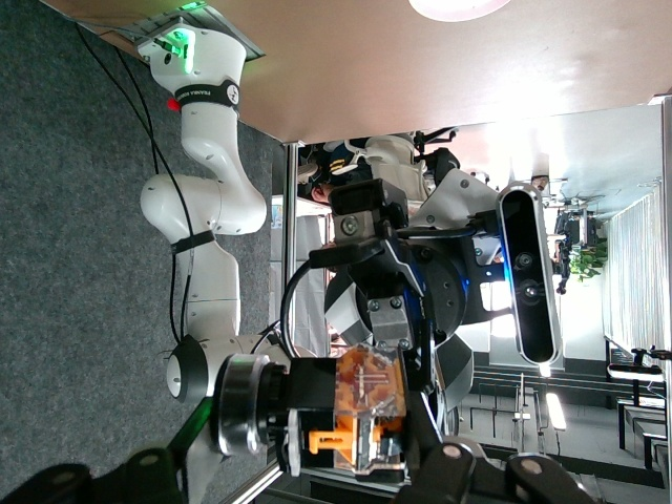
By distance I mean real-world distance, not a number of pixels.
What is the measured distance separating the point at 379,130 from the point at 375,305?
1245 millimetres

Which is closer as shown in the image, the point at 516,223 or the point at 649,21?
the point at 516,223

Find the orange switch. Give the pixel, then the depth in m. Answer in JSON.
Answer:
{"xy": [369, 390], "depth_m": 0.141}

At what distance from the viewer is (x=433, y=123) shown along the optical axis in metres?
1.342

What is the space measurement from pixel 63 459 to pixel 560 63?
1.385 m

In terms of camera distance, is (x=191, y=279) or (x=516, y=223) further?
(x=191, y=279)

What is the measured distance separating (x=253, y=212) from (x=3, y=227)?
0.444m

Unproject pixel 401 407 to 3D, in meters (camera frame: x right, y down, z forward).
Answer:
(0.021, 0.051, 0.136)

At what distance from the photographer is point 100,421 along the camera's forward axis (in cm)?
88.7

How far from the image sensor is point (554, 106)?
3.955 ft

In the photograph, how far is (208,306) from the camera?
0.678 metres

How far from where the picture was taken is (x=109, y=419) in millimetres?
907

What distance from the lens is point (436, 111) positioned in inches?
49.19

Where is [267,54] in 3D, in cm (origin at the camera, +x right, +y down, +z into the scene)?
(-16.3, -45.5, 91.1)

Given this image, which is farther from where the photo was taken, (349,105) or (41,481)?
(349,105)

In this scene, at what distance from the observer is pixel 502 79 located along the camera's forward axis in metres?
1.029

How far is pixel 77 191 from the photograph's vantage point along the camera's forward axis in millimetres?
839

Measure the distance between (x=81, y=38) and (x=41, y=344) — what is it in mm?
626
